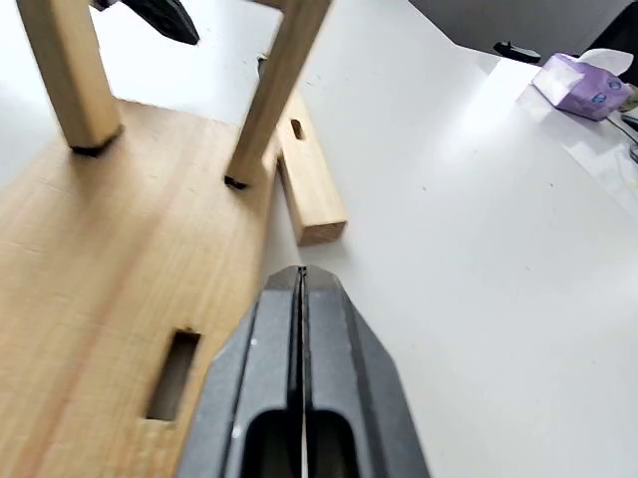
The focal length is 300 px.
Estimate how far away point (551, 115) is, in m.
0.496
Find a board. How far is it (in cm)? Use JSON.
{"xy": [130, 246], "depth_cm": 14.8}
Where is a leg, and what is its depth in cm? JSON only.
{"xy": [58, 25], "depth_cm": 12.9}
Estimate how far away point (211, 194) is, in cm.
18.1
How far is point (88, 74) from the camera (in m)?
0.155
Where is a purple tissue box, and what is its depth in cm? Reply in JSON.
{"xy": [581, 89], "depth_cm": 49.5}
